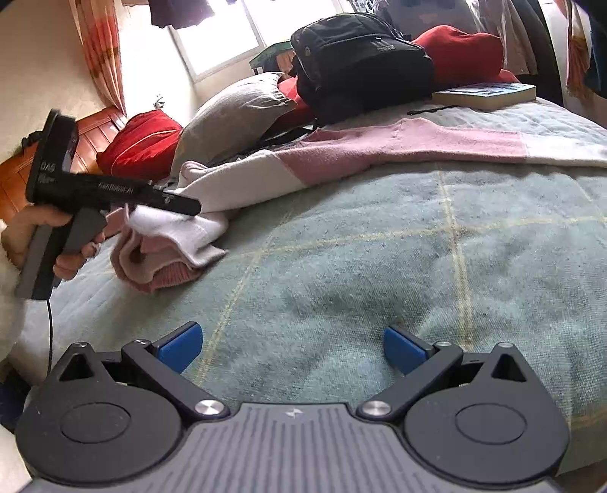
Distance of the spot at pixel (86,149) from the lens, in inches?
Estimated at 47.2 inches.
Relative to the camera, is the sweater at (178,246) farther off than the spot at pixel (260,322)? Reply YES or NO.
YES
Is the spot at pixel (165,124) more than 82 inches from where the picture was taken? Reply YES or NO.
NO
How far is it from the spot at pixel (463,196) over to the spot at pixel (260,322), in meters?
~0.194 meters
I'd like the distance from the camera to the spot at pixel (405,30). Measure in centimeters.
Looks like 118.0 centimeters.
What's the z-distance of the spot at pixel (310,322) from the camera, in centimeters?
16.7 centimeters, roughly.
